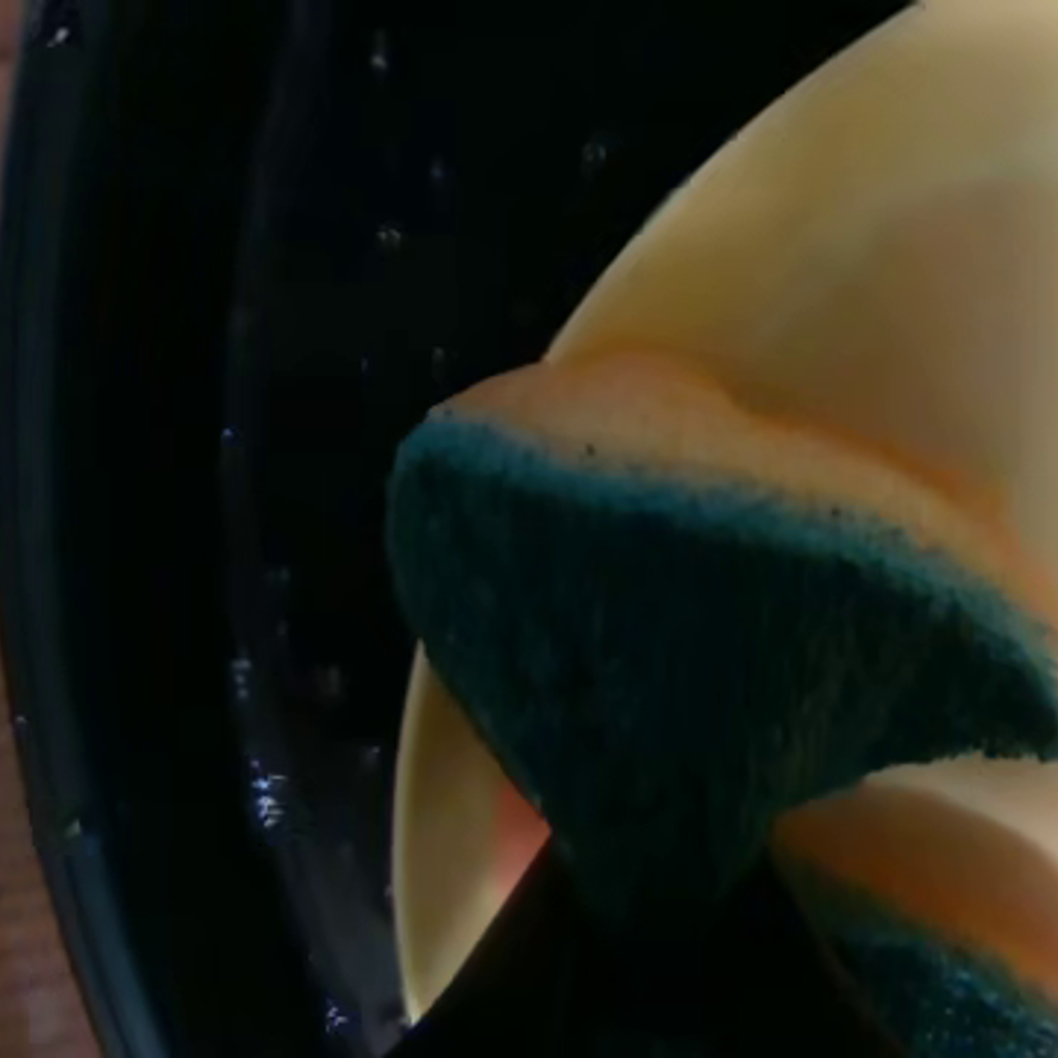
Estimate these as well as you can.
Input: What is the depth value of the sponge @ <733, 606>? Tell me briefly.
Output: Looks like 81mm.
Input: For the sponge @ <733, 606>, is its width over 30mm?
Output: yes
